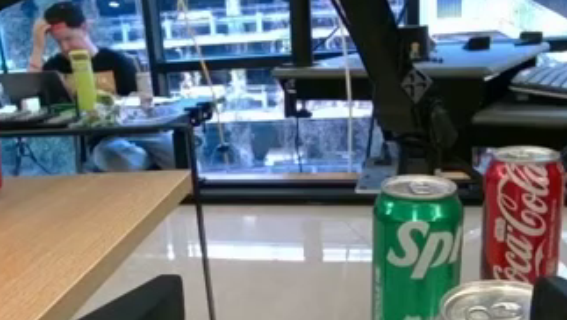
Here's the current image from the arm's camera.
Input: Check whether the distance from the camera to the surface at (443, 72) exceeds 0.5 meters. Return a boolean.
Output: true
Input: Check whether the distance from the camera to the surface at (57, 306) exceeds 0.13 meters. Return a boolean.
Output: true
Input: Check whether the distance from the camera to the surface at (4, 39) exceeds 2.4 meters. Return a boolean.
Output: true
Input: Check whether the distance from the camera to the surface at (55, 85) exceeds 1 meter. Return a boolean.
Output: true
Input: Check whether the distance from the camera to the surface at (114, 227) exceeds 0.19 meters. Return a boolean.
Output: true
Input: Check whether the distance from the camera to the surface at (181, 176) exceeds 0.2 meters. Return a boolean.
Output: true
